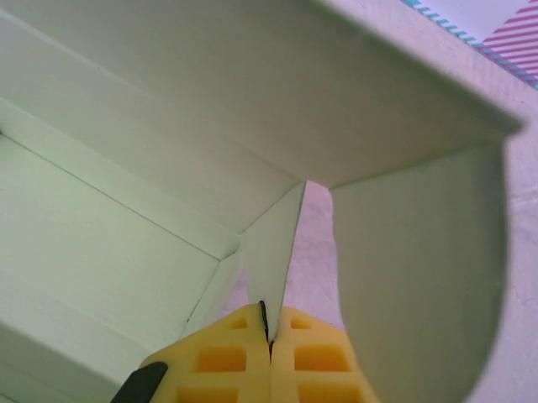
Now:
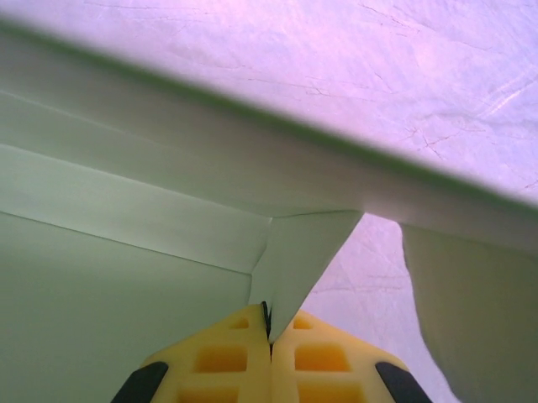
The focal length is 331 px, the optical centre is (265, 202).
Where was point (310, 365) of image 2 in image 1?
on the gripper
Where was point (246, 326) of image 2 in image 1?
on the gripper
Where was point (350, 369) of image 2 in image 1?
on the gripper
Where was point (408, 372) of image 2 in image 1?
on the gripper
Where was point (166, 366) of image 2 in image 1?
on the gripper
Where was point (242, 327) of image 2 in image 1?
on the gripper
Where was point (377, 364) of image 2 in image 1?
on the gripper
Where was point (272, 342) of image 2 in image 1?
on the gripper
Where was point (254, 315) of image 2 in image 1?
on the gripper
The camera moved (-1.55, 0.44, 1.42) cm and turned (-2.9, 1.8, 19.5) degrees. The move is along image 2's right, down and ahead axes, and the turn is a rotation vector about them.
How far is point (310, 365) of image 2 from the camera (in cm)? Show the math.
Same point in image 1: it moves with the camera, so can't triangulate
Depth ≈ 7.2 cm
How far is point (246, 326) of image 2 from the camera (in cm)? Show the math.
Same point in image 1: it moves with the camera, so can't triangulate
Depth ≈ 8.0 cm
